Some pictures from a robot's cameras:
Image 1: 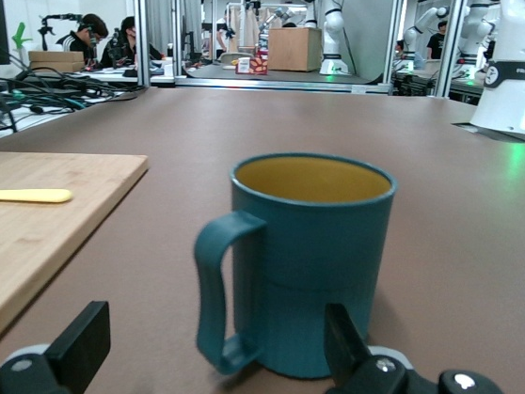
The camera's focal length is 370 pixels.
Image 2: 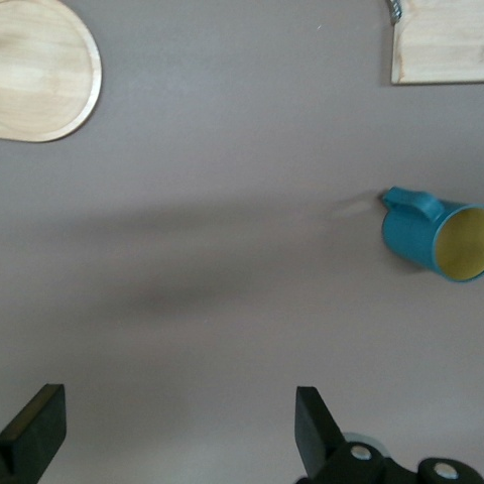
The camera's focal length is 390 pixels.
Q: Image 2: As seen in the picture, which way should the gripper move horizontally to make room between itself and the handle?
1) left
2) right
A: 1
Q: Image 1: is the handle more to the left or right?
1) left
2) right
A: 1
